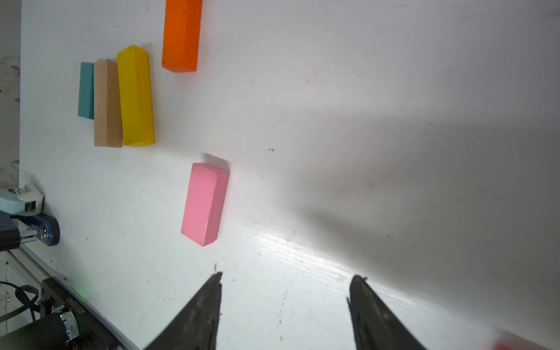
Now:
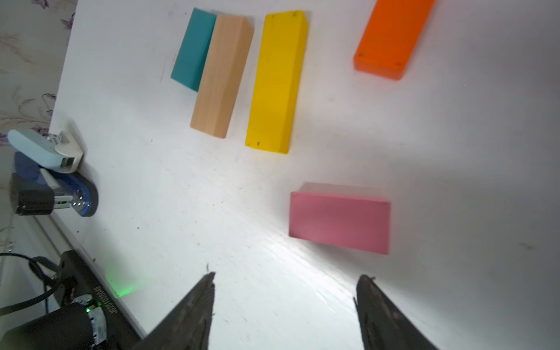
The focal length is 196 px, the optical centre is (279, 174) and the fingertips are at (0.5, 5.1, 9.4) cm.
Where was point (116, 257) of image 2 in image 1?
[78, 269]
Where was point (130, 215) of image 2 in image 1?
[80, 231]
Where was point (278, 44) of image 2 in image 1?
[127, 70]
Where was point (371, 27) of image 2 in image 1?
[164, 43]
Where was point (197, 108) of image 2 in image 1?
[95, 130]
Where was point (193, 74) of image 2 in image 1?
[89, 108]
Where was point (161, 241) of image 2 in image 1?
[102, 241]
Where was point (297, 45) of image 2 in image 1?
[136, 67]
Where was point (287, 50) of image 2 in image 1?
[132, 73]
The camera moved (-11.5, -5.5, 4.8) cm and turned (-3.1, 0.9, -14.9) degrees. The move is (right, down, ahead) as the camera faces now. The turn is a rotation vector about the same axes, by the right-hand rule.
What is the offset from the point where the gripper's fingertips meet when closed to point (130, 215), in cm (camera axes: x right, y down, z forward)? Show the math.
In image 1: (80, 231)
Lens distortion: small
Corrected for the turn = (80, 231) rotated by (3.1, -0.9, 14.9) degrees = (68, 167)
Parallax in x = 68 − 130 = -62 px
Pixels from centre = 68 − 279 = -211 px
Depth = (focal length × move right − pixels from centre × move ahead) / parallax = (196 × (-11.5) − (-211) × 4.8) / (-62) = (-2254 − (-1012.8)) / (-62) = -1241.2 / (-62) = 20.0 cm
Right of the camera ≈ -15.3 cm
Down from the camera ≈ 4.0 cm
From the fingertips = (right, down, depth) − fingertips = (-15.3, 4.0, 20.0) − (0.5, 5.1, 9.4) = (-15.8, -1.1, 10.6) cm
Would the fingertips close on that exact spot? no
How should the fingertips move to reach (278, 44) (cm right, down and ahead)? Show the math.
In image 1: (127, 70)
Lens distortion: small
Corrected for the turn = (127, 70) rotated by (3.1, -0.9, 14.9) degrees = (151, 16)
Parallax in x = 151 − 278 = -127 px
Pixels from centre = 151 − 279 = -128 px
Depth = (focal length × move right − pixels from centre × move ahead) / parallax = (196 × (-11.5) − (-128) × 4.8) / (-127) = (-2254 − (-614.4)) / (-127) = -1639.6 / (-127) = 12.9 cm
Right of the camera ≈ -0.1 cm
Down from the camera ≈ -8.0 cm
From the fingertips = (right, down, depth) − fingertips = (-0.1, -8.0, 12.9) − (0.5, 5.1, 9.4) = (-0.6, -13.1, 3.5) cm
Would the fingertips close on that exact spot? no
